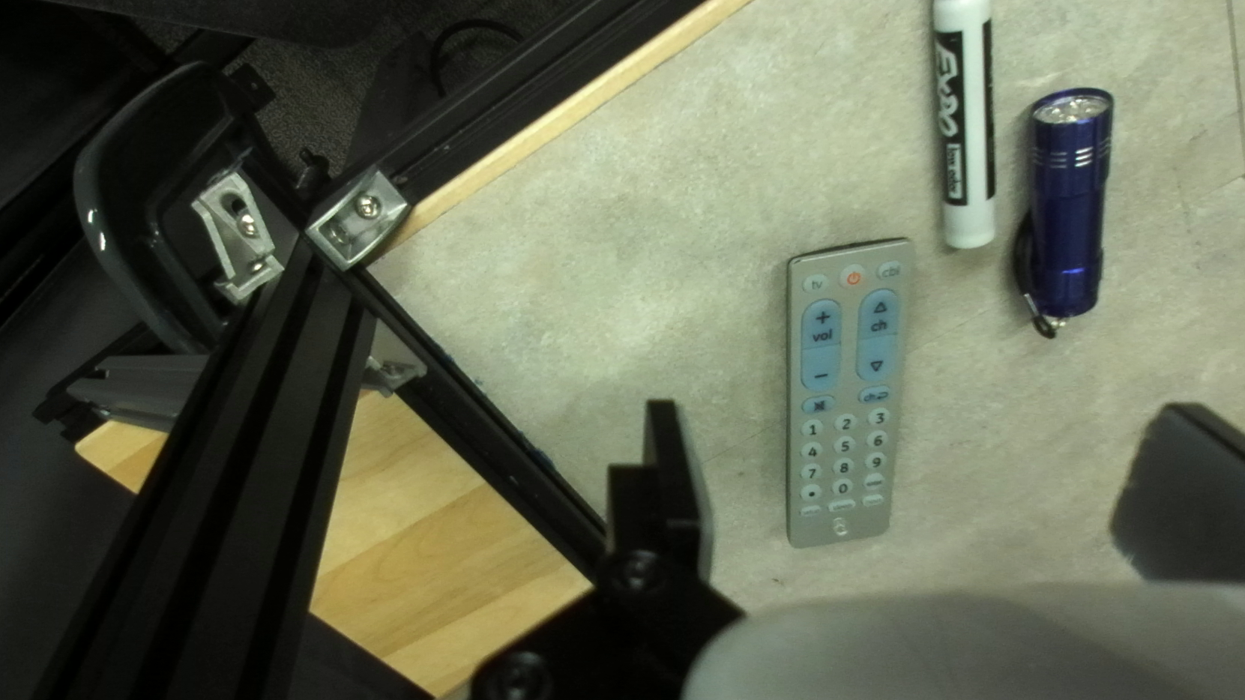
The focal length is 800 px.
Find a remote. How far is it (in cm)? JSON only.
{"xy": [848, 405], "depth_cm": 33.9}
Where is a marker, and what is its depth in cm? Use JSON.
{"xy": [966, 136], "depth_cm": 28.0}
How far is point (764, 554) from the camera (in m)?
0.43
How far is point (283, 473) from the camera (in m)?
0.21
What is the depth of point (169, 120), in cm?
32.7
